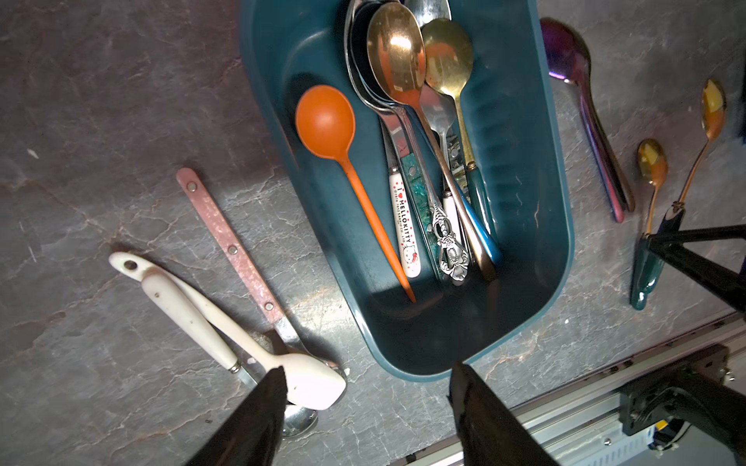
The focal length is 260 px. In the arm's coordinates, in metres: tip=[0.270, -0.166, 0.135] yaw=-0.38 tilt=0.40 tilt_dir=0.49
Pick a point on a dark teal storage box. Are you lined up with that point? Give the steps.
Dark teal storage box: at (457, 322)
Spot straight below the gripper: (329, 271)
Error right in the image ≈ 0.097 m
Error up in the image ≈ -0.037 m
Image right, in the arm's axes = (cos(yaw), sin(yaw)) = (cos(-0.38), sin(-0.38)) = (0.929, -0.371)
Image up, in the arm's axes = (-sin(yaw), cos(yaw)) = (0.371, 0.929)
Move = error right · image right + error up · image up = 0.097 · (0.929, -0.371) + (-0.037) · (0.371, 0.929) = (0.076, -0.070) m
Target = tip + move = (0.270, -0.166) + (0.076, -0.070) = (0.346, -0.236) m
Length of the move = √(0.076² + (-0.070)²) = 0.103 m
Lined up (within 0.02 m)? 0.103 ≥ 0.02, so no
